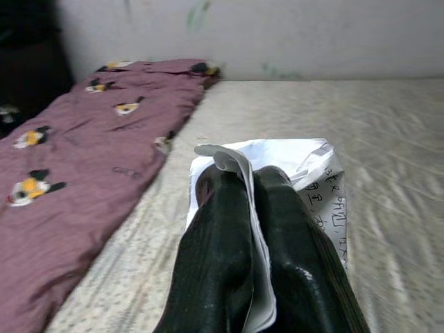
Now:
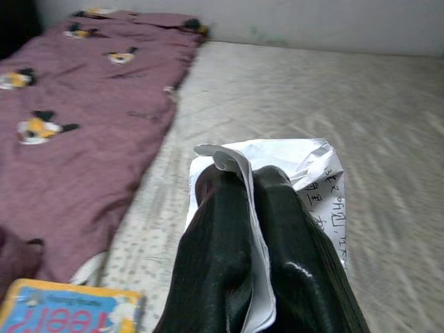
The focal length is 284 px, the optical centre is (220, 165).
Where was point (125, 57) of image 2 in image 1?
[131, 107]
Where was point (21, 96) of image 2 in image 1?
[29, 154]
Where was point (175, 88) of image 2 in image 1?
[168, 137]
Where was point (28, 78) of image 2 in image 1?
[41, 136]
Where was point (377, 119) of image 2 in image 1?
[390, 163]
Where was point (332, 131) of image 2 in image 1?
hidden
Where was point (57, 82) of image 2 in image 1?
[65, 138]
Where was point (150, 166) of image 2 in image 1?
[118, 229]
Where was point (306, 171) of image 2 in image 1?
moved
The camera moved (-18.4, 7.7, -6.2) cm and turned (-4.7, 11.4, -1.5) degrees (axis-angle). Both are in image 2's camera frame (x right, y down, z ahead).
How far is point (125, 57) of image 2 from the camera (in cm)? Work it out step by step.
Match in image 1: (131, 107)
Lens distortion: small
Without the rotation = (131, 107) rotated by (4.7, -11.4, 1.5) degrees = (63, 72)
Disparity in x = 63 - 125 = -62 px
Pixels from centre = 63 - 220 = -157 px
Depth = (focal length · move right - pixels from centre · move ahead) / disparity = (284 · (-18.4) - (-157) · (-6.2)) / (-62) = (-5225.6 - 973.4) / (-62) = -6199 / (-62) = 100.0 cm
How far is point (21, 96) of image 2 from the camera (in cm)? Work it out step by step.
Match in image 1: (29, 154)
Lens distortion: small
Without the rotation = (29, 154) rotated by (4.7, -11.4, 1.5) degrees = (-69, 120)
Disparity in x = -69 - 21 = -90 px
Pixels from centre = -69 - 220 = -289 px
Depth = (focal length · move right - pixels from centre · move ahead) / disparity = (284 · (-18.4) - (-289) · (-6.2)) / (-90) = (-5225.6 - 1791.8) / (-90) = -7017.4 / (-90) = 78.0 cm
